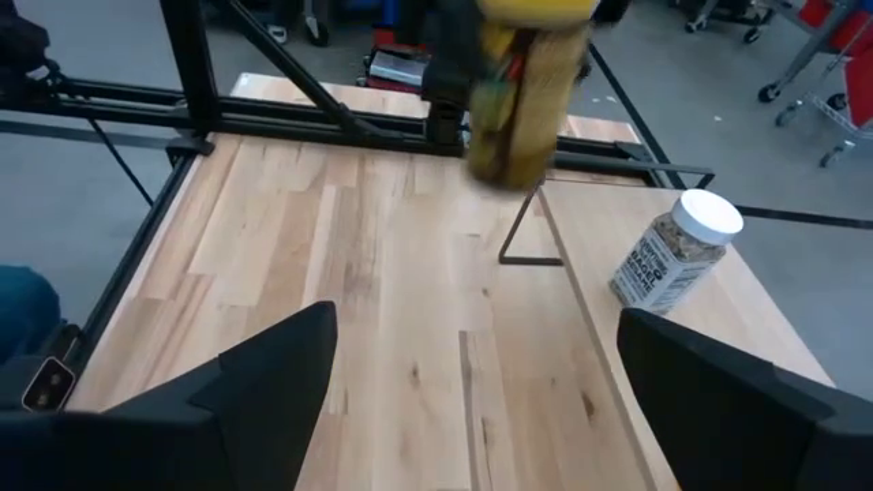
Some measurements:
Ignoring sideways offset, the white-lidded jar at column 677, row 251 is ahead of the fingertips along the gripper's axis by 19.9 cm.
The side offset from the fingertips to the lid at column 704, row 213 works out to 17.3 cm right.
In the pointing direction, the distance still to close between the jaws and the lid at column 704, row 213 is 19.9 cm.
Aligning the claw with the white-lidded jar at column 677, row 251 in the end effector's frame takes 16.0 cm right and 5.7 cm down.
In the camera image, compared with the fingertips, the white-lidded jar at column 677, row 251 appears higher.
